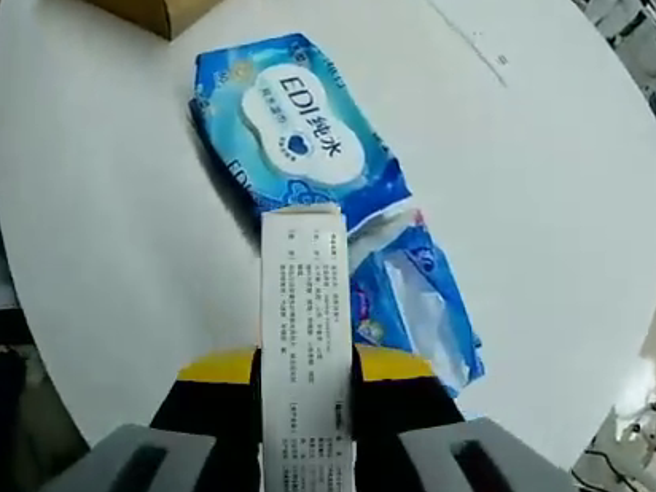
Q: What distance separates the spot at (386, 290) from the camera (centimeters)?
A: about 20.0 cm
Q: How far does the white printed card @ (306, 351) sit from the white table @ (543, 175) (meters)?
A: about 0.356 m
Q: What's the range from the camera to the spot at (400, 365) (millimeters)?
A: about 94 mm
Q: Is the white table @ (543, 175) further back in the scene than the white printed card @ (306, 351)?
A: yes
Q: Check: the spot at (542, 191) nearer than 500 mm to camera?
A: yes
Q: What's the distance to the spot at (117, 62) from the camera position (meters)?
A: about 0.244 m
